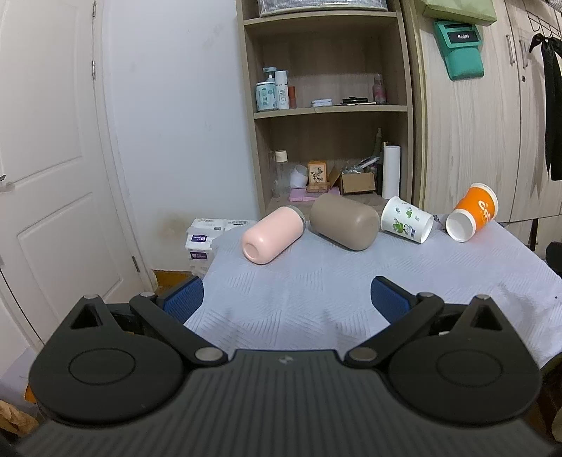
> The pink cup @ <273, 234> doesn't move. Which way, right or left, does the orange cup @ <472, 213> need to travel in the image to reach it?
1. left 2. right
1
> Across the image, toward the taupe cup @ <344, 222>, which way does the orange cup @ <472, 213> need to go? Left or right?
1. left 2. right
1
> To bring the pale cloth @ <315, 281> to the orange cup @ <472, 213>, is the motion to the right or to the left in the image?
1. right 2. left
1
